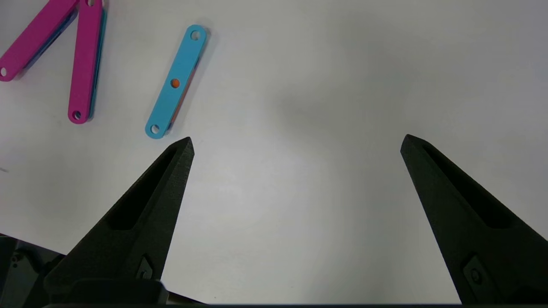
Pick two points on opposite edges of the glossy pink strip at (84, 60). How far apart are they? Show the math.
Real size ~ 2.2 cm
Edge pixels: (74, 60), (95, 62)
Size in pixels = sqrt((95 - 74)**2 + (62 - 60)**2) = 21 px
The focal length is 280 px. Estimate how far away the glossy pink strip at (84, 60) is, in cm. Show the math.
Distance from the camera = focal length * real size / size in pixels = 280 * 2.2 / 21 = 29.3 cm
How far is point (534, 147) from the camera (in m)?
0.276
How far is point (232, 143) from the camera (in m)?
0.290
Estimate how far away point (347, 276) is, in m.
0.301
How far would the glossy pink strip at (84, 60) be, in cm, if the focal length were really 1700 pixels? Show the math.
Distance from the camera = focal length * real size / size in pixels = 1700 * 2.2 / 21 = 178.1 cm
